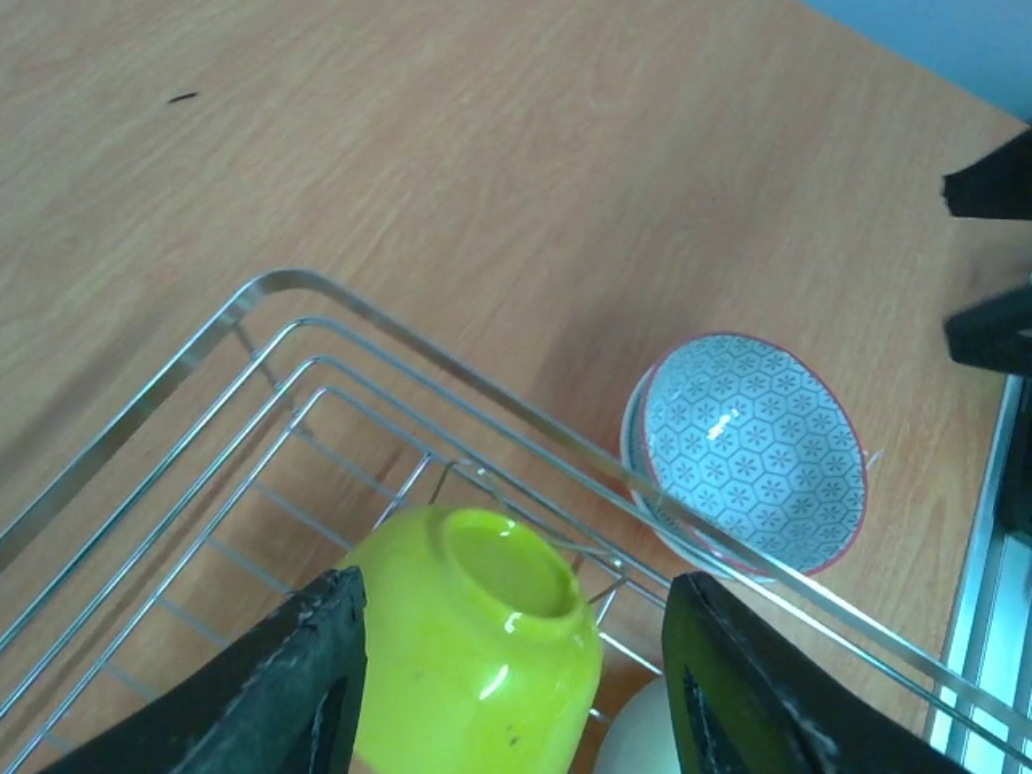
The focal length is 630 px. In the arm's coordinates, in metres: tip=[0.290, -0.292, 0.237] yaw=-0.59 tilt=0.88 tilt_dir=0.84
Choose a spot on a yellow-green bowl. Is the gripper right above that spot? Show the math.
Yellow-green bowl: at (481, 636)
Going straight down, the gripper lands at: (457, 631)
Gap right in the image ~ 0.007 m
Gap up in the image ~ -0.001 m
Image right, in the arm's axes = (cos(yaw), sin(yaw)) = (cos(-0.59), sin(-0.59)) = (0.831, -0.556)
Image up, in the arm's axes = (-sin(yaw), cos(yaw)) = (0.556, 0.831)
Move = gap right * image right + gap up * image up = 0.007 * (0.831, -0.556) + (-0.001) * (0.556, 0.831) = (0.005, -0.005) m
Target = tip + move = (0.290, -0.292) + (0.005, -0.005) = (0.295, -0.297) m
Length of the move = sqrt(0.005**2 + (-0.005)**2) = 0.007 m
Lined up (within 0.02 m)? 0.007 < 0.02, so yes
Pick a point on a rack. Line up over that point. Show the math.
Rack: at (334, 420)
Going straight down, the gripper lands at: (457, 631)
Gap right in the image ~ -0.061 m
Gap up in the image ~ 0.107 m
Image right, in the arm's axes = (cos(yaw), sin(yaw)) = (cos(-0.59), sin(-0.59)) = (0.831, -0.556)
Image up, in the arm's axes = (-sin(yaw), cos(yaw)) = (0.556, 0.831)
Move = gap right * image right + gap up * image up = -0.061 * (0.831, -0.556) + 0.107 * (0.556, 0.831) = (0.009, 0.123) m
Target = tip + move = (0.290, -0.292) + (0.009, 0.123) = (0.299, -0.169) m
Length of the move = sqrt(0.009**2 + 0.123**2) = 0.123 m
Lined up already (within 0.02 m)? 0.123 >= 0.02, so no
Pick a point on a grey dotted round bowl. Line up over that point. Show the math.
Grey dotted round bowl: at (736, 428)
Going straight down, the gripper lands at: (457, 631)
Gap right in the image ~ 0.150 m
Gap up in the image ~ 0.107 m
Image right, in the arm's axes = (cos(yaw), sin(yaw)) = (cos(-0.59), sin(-0.59)) = (0.831, -0.556)
Image up, in the arm's axes = (-sin(yaw), cos(yaw)) = (0.556, 0.831)
Move = gap right * image right + gap up * image up = 0.150 * (0.831, -0.556) + 0.107 * (0.556, 0.831) = (0.184, 0.006) m
Target = tip + move = (0.290, -0.292) + (0.184, 0.006) = (0.474, -0.286) m
Length of the move = sqrt(0.184**2 + 0.006**2) = 0.184 m
Lined up already (within 0.02 m)? 0.184 >= 0.02, so no
